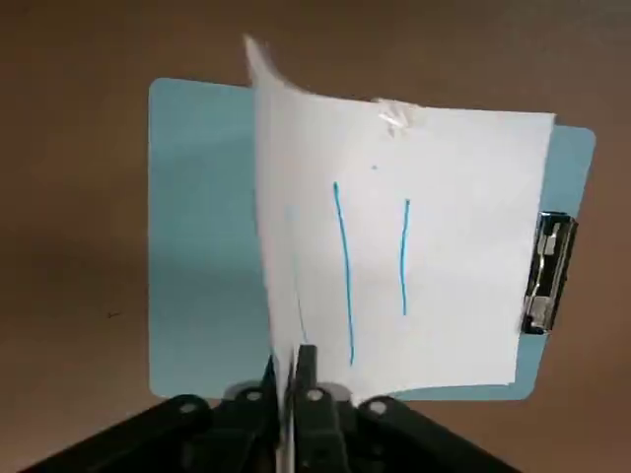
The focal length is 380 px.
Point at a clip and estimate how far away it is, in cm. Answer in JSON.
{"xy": [549, 271], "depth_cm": 29.5}
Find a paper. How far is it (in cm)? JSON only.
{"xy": [414, 247], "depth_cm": 27.6}
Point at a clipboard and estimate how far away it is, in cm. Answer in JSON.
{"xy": [202, 247], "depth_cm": 26.1}
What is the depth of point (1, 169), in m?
0.234
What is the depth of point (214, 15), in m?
0.228
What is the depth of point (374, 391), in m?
0.301
